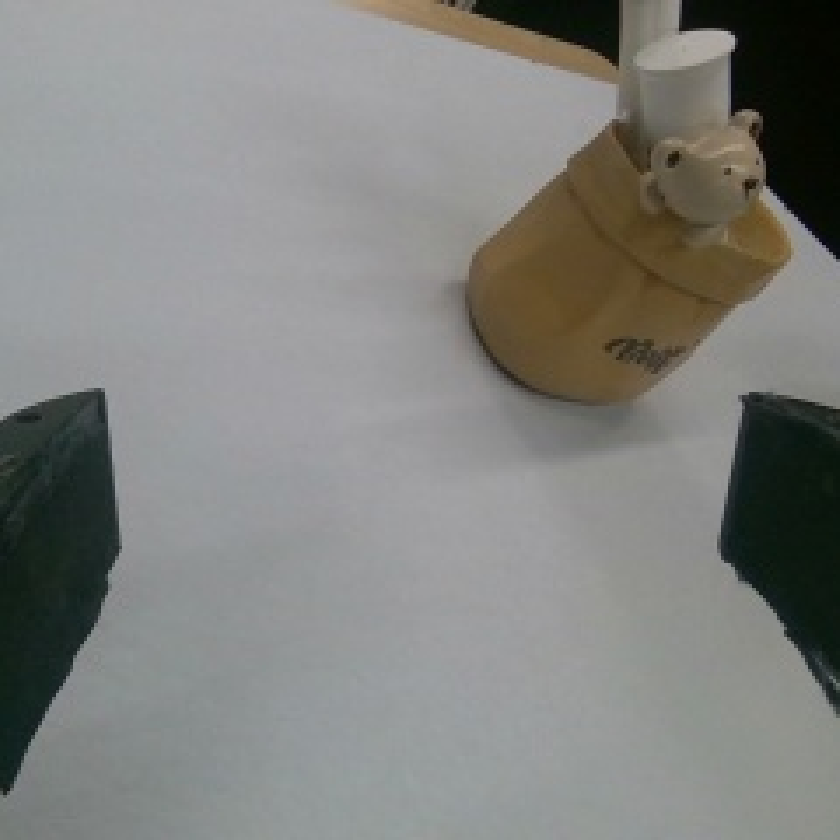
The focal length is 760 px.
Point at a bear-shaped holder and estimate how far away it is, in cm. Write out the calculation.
Pixel: (596, 299)
Opposite edges: (544, 190), (695, 346)
Size in pixels = sqrt((695 - 544)**2 + (346 - 190)**2) = 217 px
Real size ~ 7.3 cm
Distance from the camera = focal length * real size / size in pixels = 760 * 7.3 / 217 = 25.6 cm
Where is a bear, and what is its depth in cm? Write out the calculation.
Pixel: (705, 176)
Opposite edges: (672, 212), (755, 113)
Size in pixels = sqrt((755 - 672)**2 + (212 - 113)**2) = 129 px
Real size ~ 3.6 cm
Distance from the camera = focal length * real size / size in pixels = 760 * 3.6 / 129 = 21.2 cm
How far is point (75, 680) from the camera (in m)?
0.145
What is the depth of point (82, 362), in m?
0.192
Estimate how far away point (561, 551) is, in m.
0.229
